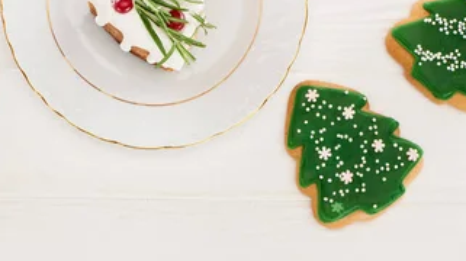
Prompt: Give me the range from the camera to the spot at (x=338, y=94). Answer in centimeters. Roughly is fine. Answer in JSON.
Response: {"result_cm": 81}

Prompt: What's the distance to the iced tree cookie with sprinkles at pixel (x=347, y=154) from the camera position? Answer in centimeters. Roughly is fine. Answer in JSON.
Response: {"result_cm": 81}

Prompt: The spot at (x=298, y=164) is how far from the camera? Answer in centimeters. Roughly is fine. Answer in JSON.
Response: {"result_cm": 82}

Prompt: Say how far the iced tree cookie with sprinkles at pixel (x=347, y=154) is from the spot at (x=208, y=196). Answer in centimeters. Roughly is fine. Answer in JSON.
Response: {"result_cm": 10}

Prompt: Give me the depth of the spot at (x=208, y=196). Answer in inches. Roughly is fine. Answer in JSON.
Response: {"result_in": 32}

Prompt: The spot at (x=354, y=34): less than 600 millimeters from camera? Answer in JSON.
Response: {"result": false}

